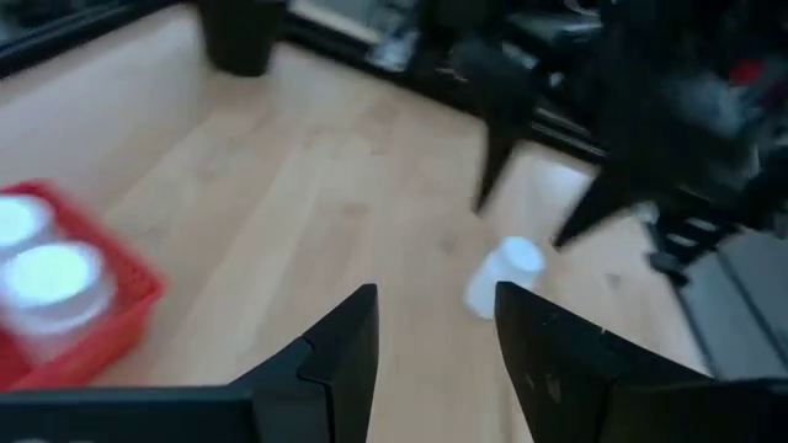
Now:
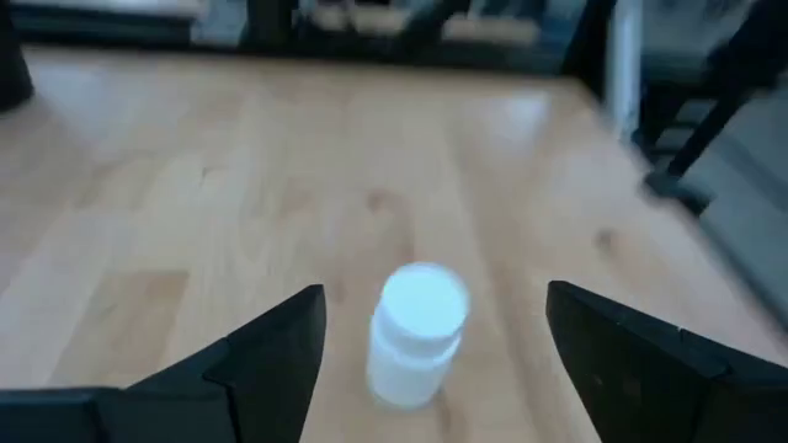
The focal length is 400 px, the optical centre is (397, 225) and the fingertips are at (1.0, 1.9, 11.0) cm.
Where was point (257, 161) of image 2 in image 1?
[403, 156]
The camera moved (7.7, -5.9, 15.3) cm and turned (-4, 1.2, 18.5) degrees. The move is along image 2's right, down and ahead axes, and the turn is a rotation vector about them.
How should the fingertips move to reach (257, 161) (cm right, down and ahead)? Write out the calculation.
In image 1: (403, 156)
Lens distortion: small
Corrected for the turn = (403, 156) rotated by (4, -1.2, -18.5) degrees = (368, 130)
Disparity in x = 368 − 257 = 111 px
Pixels from centre = 368 − 397 = -29 px
Depth = (focal length × move right − pixels from centre × move ahead) ÷ disparity = (400 × 7.7 − (-29) × 15.3) ÷ 111 = (3080 − (-443.7)) ÷ 111 = 3523.7 ÷ 111 = 31.7 cm
Right of the camera = (x − centre x) × depth ÷ focal length = (257 − 397) × 31.7 ÷ 400 = -11.1 cm
Down from the camera = (y − centre y) × depth ÷ focal length = (161 − 225) × 31.7 ÷ 400 = -5.1 cm
Offset = (right, down, depth) − fingertips = (-11.1, -5.1, 31.7) − (1.0, 1.9, 11.0) = (-12.1, -7.0, 20.7) cm
Would closing now pinch that exact spot? no
